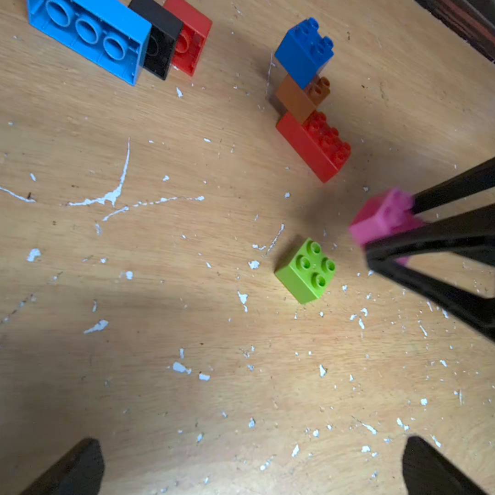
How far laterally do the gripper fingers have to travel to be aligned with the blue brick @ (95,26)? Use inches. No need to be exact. 3 inches left to line up with the blue brick @ (95,26).
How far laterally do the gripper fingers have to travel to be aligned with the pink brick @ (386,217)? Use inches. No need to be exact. 3 inches right to line up with the pink brick @ (386,217).
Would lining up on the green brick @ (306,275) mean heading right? yep
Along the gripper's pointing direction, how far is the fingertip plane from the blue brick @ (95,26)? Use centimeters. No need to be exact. 16 centimeters from the fingertips.
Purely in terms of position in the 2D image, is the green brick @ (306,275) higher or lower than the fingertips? The green brick @ (306,275) is higher in the 2D image.
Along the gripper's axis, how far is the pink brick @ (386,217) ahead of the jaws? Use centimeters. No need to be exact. 9 centimeters.
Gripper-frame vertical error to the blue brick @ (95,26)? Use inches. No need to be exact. For the arm to point straight at the blue brick @ (95,26), its up/down shift in the gripper's frame is 5 inches up.
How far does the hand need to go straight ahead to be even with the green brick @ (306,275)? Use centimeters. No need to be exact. About 13 centimeters.
